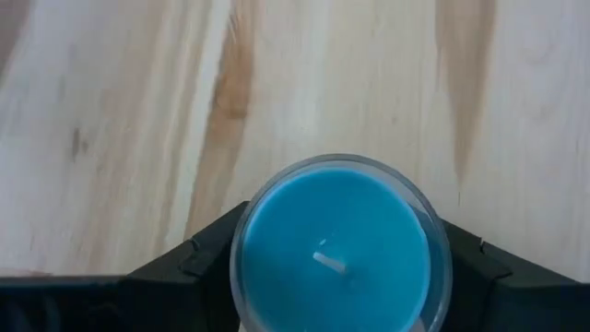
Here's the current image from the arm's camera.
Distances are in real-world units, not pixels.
direct distance the spot at pixel x=363, y=271–the spot at pixel x=536, y=85: 13 cm
straight-line distance the spot at pixel x=219, y=145 to the spot at pixel x=446, y=100: 10 cm
measured depth of the spot at pixel x=178, y=53: 13 cm
true distance the spot at pixel x=178, y=53 to the spot at pixel x=406, y=310: 13 cm
closest between the spot at pixel x=536, y=85 and the spot at pixel x=406, y=310: the spot at pixel x=406, y=310
the spot at pixel x=446, y=100 distance from lens: 13 cm
the spot at pixel x=219, y=145 z-depth: 12 cm
the spot at pixel x=363, y=271 vs the spot at pixel x=214, y=101 closest: the spot at pixel x=363, y=271
